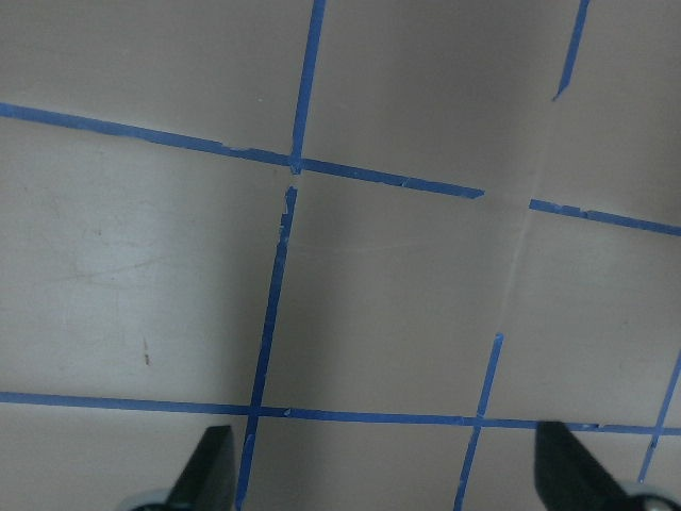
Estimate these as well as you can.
Need depth of the surface at (409, 419) from the camera.

Looks like 51.4 cm.

Does the surface at (538, 150) sit beyond the 100 cm mark from the camera?

no

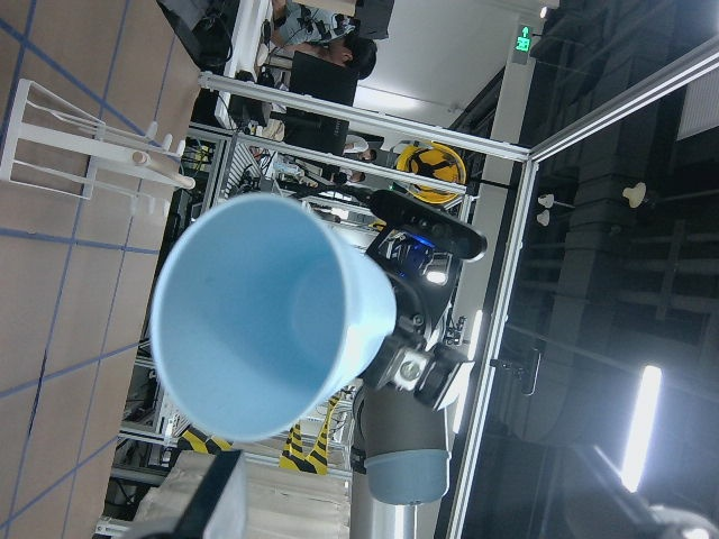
Need depth of the surface at (378, 384) from the camera.

Looks like 31.2 cm.

Does the surface at (102, 523) sit beyond the 52 cm mark from the camera?

yes

